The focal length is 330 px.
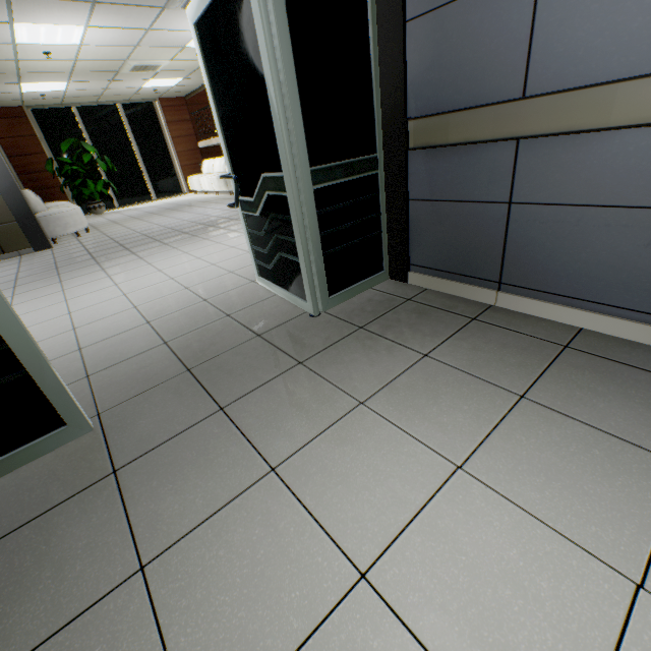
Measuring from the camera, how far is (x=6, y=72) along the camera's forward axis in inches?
272

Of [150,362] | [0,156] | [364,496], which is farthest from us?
[0,156]

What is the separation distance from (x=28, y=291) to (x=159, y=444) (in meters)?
4.00

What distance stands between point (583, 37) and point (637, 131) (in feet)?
1.51

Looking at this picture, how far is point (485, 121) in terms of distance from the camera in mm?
1723

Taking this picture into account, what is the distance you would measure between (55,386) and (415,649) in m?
1.70

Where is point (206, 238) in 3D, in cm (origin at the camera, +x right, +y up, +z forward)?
(-192, 141, 528)

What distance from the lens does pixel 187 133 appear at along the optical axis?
12.9 meters

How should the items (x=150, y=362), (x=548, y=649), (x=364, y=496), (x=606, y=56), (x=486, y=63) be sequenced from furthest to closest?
1. (x=150, y=362)
2. (x=486, y=63)
3. (x=606, y=56)
4. (x=364, y=496)
5. (x=548, y=649)

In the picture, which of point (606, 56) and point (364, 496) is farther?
point (606, 56)

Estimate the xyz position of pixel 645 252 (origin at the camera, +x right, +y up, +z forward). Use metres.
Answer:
(1.48, 0.34, 1.50)

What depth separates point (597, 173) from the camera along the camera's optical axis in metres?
1.51

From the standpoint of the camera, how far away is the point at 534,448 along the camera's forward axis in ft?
4.00

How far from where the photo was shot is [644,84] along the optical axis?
126 centimetres

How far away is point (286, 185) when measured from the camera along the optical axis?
1978 millimetres

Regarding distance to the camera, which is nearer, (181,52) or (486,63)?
(486,63)

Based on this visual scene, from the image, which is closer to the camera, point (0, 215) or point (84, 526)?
point (84, 526)

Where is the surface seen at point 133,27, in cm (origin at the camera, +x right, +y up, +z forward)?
(-339, 527, 576)

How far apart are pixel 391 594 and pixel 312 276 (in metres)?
1.74

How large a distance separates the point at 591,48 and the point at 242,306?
248cm

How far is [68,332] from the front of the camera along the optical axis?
2.78m

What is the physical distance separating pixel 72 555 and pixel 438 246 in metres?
2.46

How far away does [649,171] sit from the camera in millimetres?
1386
